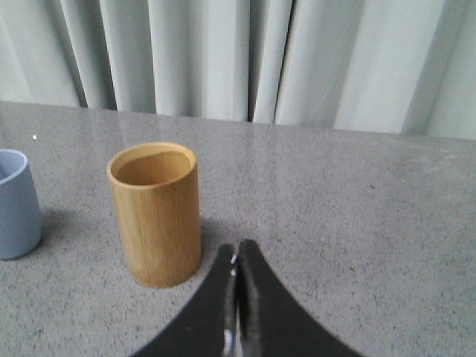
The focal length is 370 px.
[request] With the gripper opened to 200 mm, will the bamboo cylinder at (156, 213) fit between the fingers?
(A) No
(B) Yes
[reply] (B) Yes
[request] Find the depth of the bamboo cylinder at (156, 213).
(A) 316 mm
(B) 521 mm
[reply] (A) 316 mm
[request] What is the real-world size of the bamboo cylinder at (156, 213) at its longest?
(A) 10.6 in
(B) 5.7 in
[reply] (B) 5.7 in
